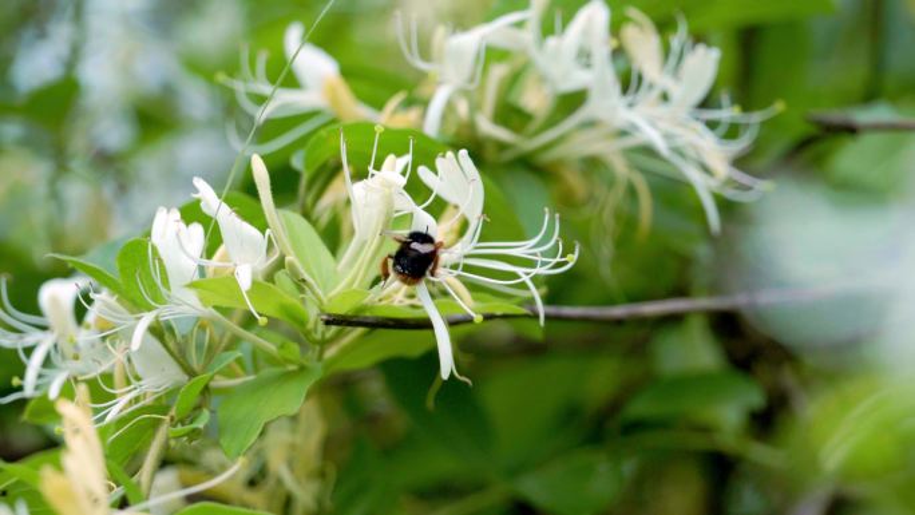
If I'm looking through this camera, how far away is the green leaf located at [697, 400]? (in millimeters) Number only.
515
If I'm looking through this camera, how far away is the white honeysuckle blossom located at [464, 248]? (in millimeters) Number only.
375
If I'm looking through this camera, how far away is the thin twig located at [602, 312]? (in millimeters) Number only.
424
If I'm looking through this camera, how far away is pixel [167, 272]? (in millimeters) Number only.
367
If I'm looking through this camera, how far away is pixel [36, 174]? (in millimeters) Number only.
617
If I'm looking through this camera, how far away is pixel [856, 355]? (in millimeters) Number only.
575
